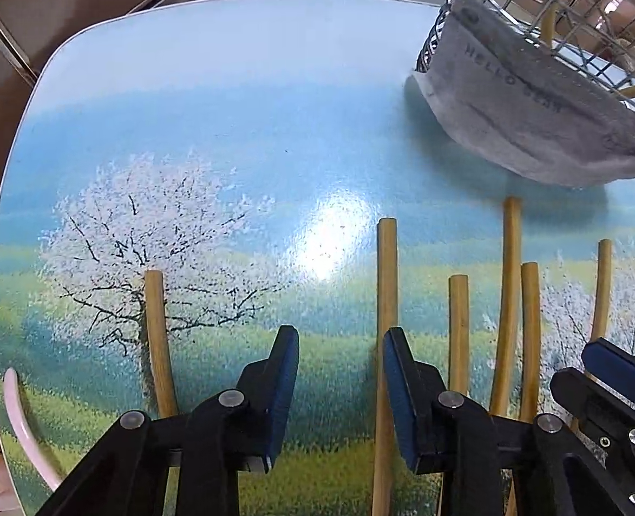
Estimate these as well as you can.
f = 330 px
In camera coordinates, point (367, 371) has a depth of 13.4 cm.
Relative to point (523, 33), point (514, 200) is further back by 7.2 cm.
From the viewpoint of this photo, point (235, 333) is 13.4 cm away.
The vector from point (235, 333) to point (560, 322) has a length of 16.3 cm.
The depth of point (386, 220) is 14.6 cm.
